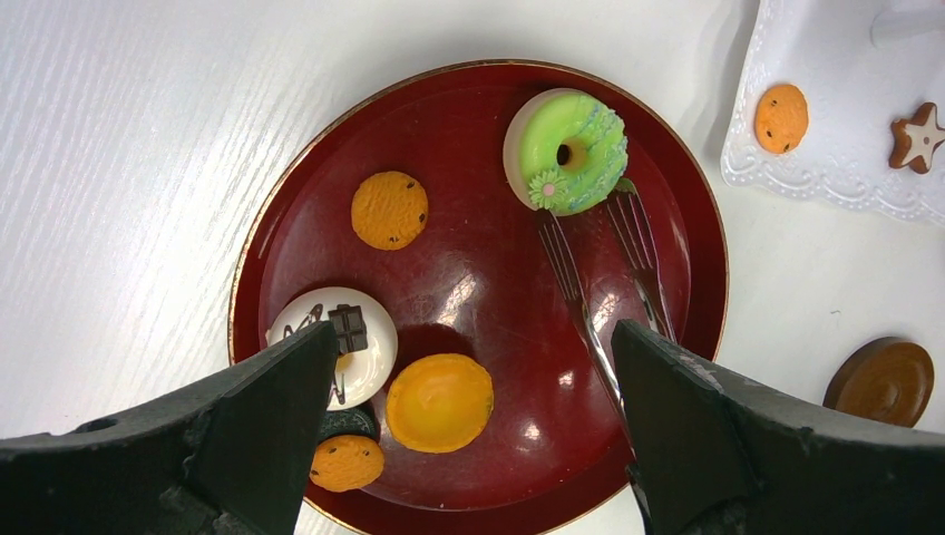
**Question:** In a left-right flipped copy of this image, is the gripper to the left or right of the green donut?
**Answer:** right

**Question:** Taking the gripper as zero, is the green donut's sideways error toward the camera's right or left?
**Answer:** right

